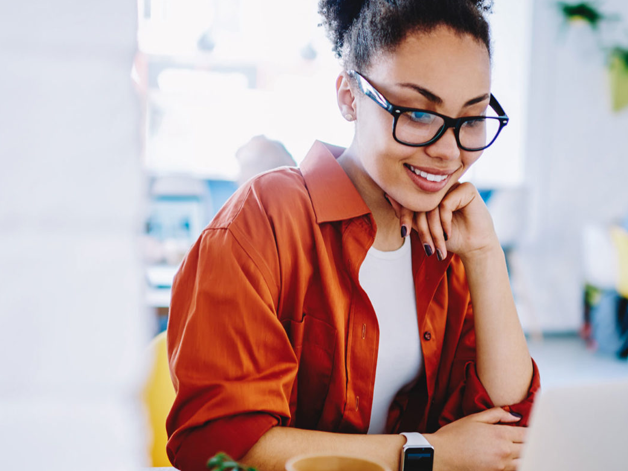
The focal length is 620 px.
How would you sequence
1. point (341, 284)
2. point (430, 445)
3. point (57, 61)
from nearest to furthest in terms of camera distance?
point (57, 61) < point (430, 445) < point (341, 284)

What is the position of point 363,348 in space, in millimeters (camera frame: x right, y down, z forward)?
(86, 195, 1075)

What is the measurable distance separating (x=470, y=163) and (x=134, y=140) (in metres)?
0.73

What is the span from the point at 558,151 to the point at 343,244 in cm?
465

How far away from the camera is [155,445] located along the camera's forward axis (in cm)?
121

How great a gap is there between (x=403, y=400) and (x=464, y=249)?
1.00 feet

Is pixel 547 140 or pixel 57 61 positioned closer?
pixel 57 61

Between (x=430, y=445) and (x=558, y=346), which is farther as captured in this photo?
(x=558, y=346)

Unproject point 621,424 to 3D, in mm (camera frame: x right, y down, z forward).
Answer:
(293, 181, 588)

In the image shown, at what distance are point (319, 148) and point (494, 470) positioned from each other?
63 cm

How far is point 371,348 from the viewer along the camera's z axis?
108cm

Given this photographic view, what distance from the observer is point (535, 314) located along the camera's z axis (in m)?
5.26

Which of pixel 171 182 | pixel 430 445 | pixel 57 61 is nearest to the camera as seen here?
pixel 57 61

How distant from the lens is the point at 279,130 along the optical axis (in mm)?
5181

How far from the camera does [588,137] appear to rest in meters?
5.24

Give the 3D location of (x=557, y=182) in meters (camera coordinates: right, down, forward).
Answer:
(2.07, -0.45, 5.23)

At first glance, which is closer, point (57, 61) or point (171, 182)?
point (57, 61)

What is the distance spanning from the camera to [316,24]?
1251 millimetres

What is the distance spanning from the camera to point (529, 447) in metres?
0.57

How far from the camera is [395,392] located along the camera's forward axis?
3.76ft

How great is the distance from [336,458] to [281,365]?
0.32m

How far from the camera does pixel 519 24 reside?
5.13 meters

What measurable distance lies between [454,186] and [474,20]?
0.29 metres
